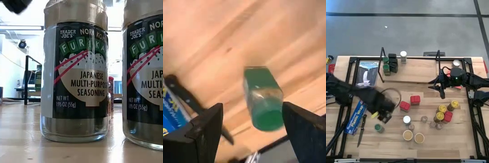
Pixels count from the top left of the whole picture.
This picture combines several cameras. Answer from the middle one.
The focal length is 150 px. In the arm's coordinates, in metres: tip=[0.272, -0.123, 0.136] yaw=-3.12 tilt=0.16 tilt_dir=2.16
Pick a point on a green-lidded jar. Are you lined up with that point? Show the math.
Green-lidded jar: at (262, 98)
Going straight down, the gripper lands at: (235, 52)
Gap right in the picture ≈ 0.026 m
Gap up in the picture ≈ -0.034 m
Picture right, in the arm's axes = (cos(yaw), sin(yaw)) = (cos(-3.12), sin(-3.12)) = (-1.000, -0.022)
Picture up, in the arm's axes = (-sin(yaw), cos(yaw)) = (0.022, -1.000)
Move = gap right × picture right + gap up × picture up = 0.026 × (-1.000, -0.022) + (-0.034) × (0.022, -1.000) = (-0.027, 0.033) m
Target = tip + move = (0.272, -0.123) + (-0.027, 0.033) = (0.245, -0.090) m
Length of the move = √((-0.027)² + 0.033²) = 0.043 m
Lined up (within 0.02 m)? 0.043 ≥ 0.02, so no
